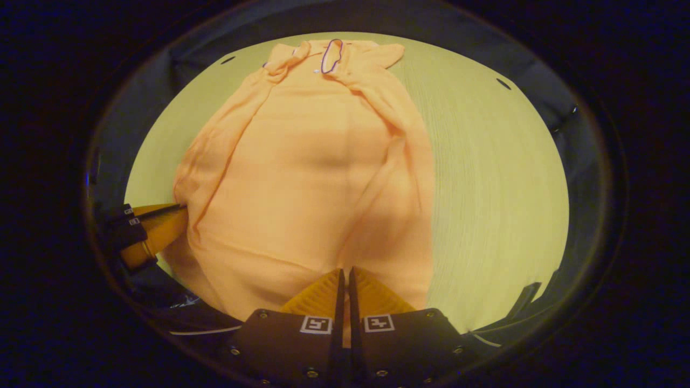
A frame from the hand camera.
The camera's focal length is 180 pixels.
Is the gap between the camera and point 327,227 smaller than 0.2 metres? Yes
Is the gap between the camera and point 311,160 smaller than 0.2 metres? Yes
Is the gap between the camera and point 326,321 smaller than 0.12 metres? Yes
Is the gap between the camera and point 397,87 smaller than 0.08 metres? No
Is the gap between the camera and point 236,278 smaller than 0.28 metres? Yes
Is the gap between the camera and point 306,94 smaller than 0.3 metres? Yes
